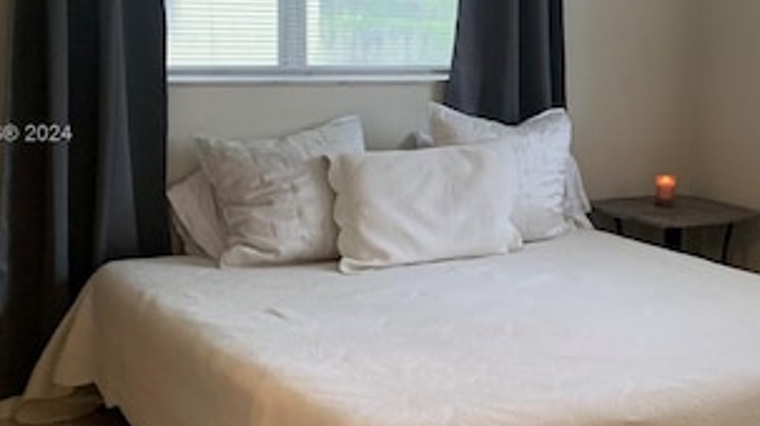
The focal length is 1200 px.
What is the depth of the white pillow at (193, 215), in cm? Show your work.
Endpoints: (190, 173), (218, 261)
True size ≈ 29.3 cm
Size in pixels = √((218 − 190)² + (261 − 173)²) = 92 px
Distance = focal length × true size / size in pixels = 1200 × 29.3 / 92 = 382.2 cm
